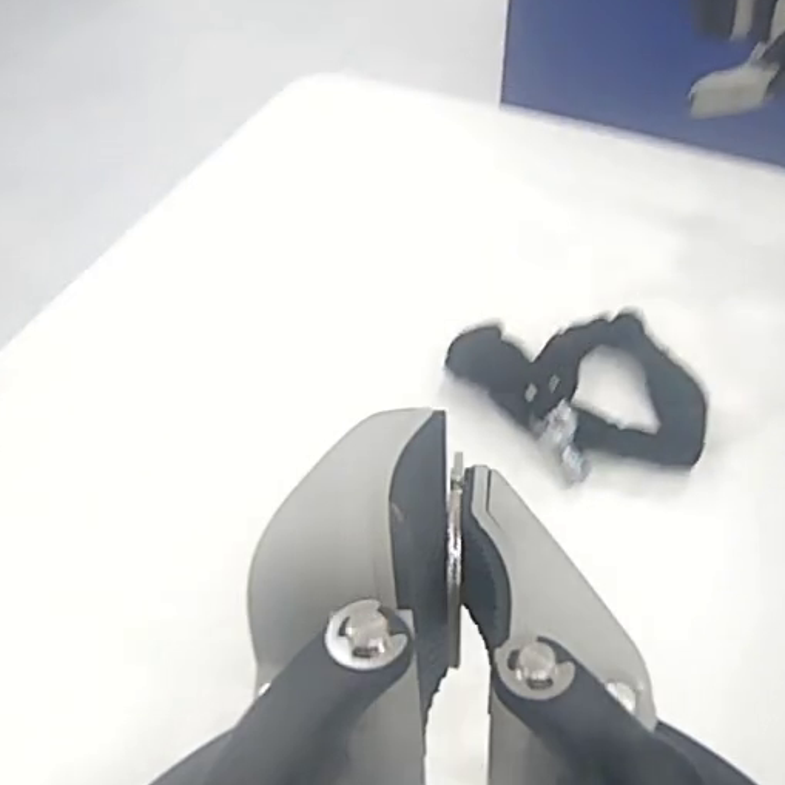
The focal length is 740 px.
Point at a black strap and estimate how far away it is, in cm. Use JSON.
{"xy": [525, 384], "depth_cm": 46.6}
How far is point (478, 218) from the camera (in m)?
0.628
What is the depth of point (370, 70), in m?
2.112
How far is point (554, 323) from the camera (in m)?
0.551
